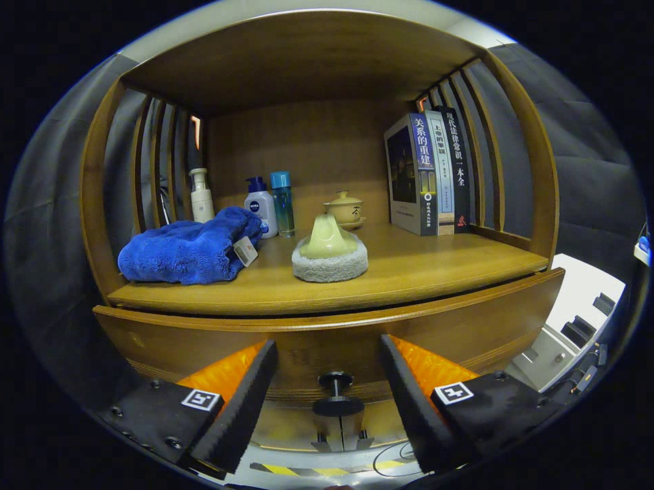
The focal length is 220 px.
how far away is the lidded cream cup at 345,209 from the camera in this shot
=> about 423 mm
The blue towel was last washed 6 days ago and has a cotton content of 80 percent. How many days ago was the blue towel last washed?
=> 6 days ago
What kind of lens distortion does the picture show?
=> Strong fisheye curving
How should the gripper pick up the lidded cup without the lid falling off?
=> Grip it gently around the body and keep it upright so the loose lid stays on.
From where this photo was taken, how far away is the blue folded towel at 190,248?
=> about 198 mm
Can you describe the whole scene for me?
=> A wooden shelf unit with slatted sides holds a blue towel, a few bottles, a lidded cup, a brush with a pale green handle and some upright books. Below the shelf is a wooden panel with a dark round knob, and two black and orange gripper fingers reach in from the bottom of the view.
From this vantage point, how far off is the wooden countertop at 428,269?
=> about 207 mm
